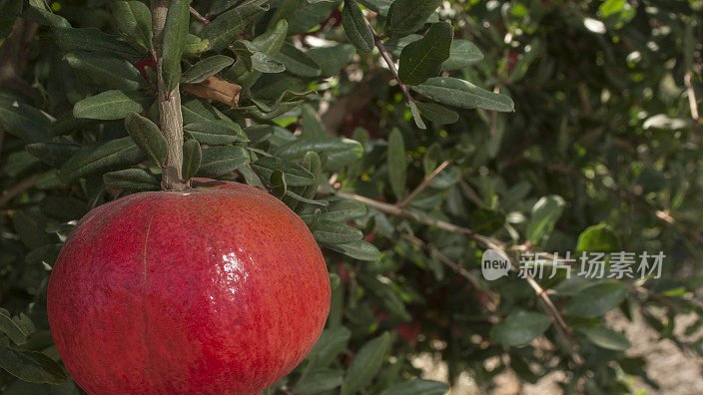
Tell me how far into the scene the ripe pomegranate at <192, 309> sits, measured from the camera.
31.7 cm.
